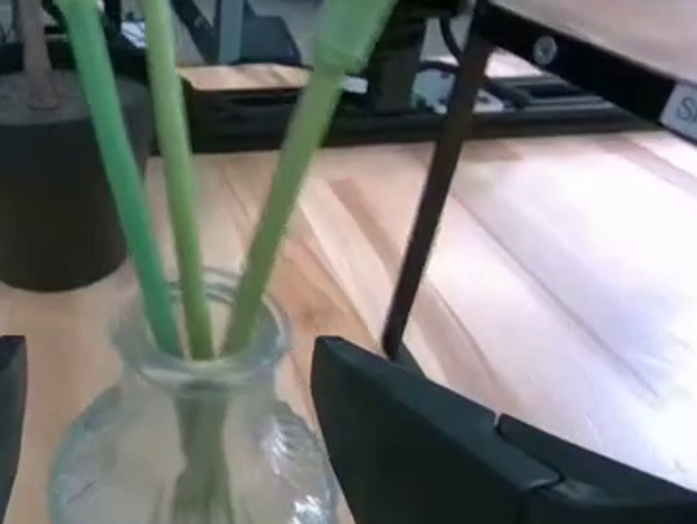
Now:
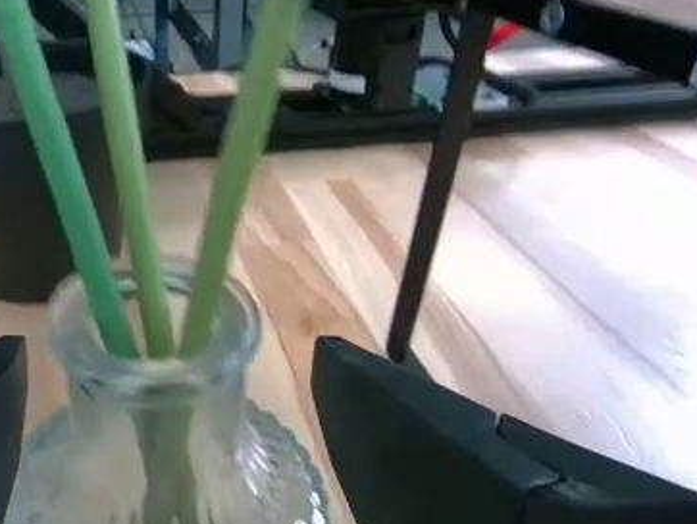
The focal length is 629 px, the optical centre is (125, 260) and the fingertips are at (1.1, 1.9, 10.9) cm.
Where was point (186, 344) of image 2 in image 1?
[226, 348]
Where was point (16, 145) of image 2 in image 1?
[42, 146]
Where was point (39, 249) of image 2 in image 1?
[60, 242]
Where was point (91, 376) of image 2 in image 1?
[143, 369]
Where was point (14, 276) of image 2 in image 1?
[33, 266]
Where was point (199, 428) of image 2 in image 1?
[232, 418]
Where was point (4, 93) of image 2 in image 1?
[24, 90]
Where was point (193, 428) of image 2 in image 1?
[227, 418]
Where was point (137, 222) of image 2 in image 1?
[187, 242]
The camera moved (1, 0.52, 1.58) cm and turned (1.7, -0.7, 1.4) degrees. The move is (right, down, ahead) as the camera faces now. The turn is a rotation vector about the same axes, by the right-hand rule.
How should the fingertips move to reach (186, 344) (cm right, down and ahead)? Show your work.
In image 1: (226, 348)
Lens distortion: small
Without the rotation = (226, 348) rotated by (-1.7, 0.7, -1.4) degrees = (237, 365)
Parallax in x = 237 - 186 = 51 px
Pixels from centre = 237 - 125 = 112 px
Depth = (focal length * move right - pixels from centre * move ahead) / parallax = (629 * 1 - 112 * 1.58) / 51 = (629 - 176.96) / 51 = 452.04 / 51 = 8.9 cm
Right of the camera = (x - centre x) * depth / focal length = (186 - 125) * 8.9 / 629 = 0.9 cm
Down from the camera = (y - centre y) * depth / focal length = (344 - 260) * 8.9 / 629 = 1.2 cm
Offset = (right, down, depth) - fingertips = (0.9, 1.2, 8.9) - (1.1, 1.9, 10.9) = (-0.2, -0.7, -2.0) cm
Would the fingertips close on that exact spot? maybe
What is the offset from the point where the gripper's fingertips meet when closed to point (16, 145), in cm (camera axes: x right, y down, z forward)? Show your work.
In image 1: (42, 146)
Lens distortion: small
Without the rotation = (42, 146) rotated by (-1.7, 0.7, -1.4) degrees = (48, 167)
Parallax in x = 48 - 16 = 32 px
Pixels from centre = 48 - 125 = -77 px
Depth = (focal length * move right - pixels from centre * move ahead) / parallax = (629 * 1 - (-77) * 1.58) / 32 = (629 - (-121.66)) / 32 = 750.66 / 32 = 23.5 cm
Right of the camera = (x - centre x) * depth / focal length = (16 - 125) * 23.5 / 629 = -4.1 cm
Down from the camera = (y - centre y) * depth / focal length = (145 - 260) * 23.5 / 629 = -4.3 cm
Offset = (right, down, depth) - fingertips = (-4.1, -4.3, 23.5) - (1.1, 1.9, 10.9) = (-5.2, -6.2, 12.6) cm
Would the fingertips close on that exact spot? no
